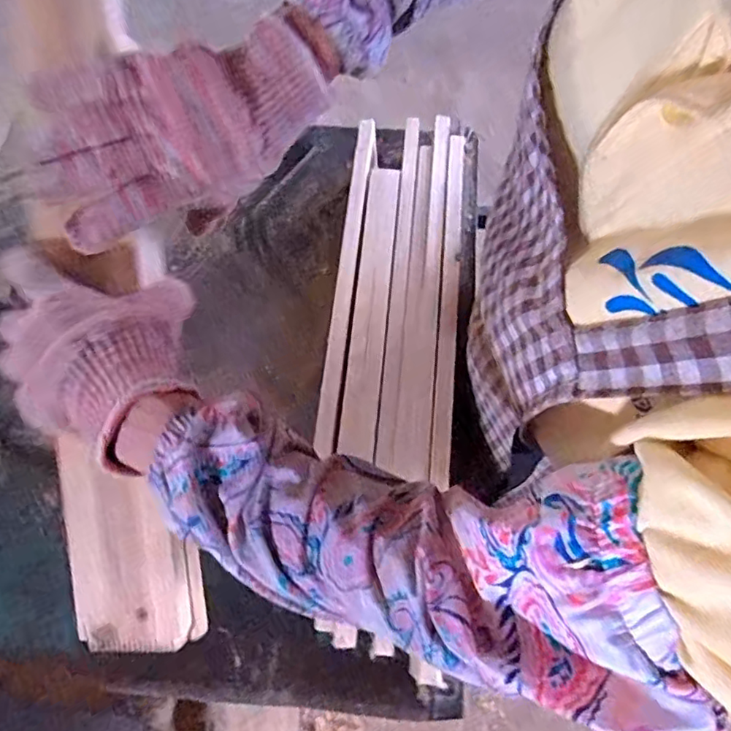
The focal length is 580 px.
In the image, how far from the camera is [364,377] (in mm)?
500

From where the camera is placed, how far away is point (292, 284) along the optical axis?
630 millimetres

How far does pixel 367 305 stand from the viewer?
0.528m

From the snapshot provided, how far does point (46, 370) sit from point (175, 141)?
0.154m

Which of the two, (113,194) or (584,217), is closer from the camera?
(584,217)

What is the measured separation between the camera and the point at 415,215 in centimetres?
56.8

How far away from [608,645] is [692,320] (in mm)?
112

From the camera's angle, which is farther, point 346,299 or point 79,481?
point 346,299

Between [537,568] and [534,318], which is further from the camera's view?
[534,318]

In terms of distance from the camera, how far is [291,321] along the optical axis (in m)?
0.608

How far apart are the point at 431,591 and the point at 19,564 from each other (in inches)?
17.23

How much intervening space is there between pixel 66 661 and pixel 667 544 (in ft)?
1.630

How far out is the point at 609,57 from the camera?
0.241 meters

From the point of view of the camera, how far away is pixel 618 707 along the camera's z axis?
0.691 feet

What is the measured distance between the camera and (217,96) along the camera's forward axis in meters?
0.353

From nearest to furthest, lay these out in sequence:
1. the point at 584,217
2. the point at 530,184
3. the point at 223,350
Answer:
1. the point at 584,217
2. the point at 530,184
3. the point at 223,350

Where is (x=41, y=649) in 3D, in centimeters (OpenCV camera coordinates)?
(-27.2, 23.8, 49.8)

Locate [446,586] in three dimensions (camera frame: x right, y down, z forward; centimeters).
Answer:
(3.6, 9.8, 25.7)

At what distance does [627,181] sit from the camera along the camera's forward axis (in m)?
0.223

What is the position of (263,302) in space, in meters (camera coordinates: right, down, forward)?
(-0.108, -0.067, 0.620)

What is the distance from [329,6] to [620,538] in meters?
0.341

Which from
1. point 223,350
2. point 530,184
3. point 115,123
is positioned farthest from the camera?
point 223,350

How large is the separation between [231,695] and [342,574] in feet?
0.897
